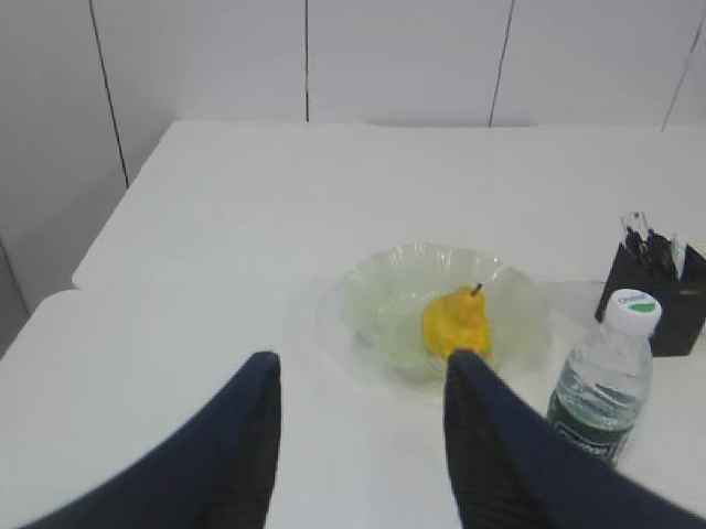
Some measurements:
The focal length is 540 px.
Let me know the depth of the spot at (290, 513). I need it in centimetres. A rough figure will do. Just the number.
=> 42
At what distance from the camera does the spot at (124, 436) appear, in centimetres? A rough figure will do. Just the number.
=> 47
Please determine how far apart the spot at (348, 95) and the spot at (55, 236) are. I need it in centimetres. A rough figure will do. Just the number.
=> 75
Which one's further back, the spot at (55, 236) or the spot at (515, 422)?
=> spot at (55, 236)
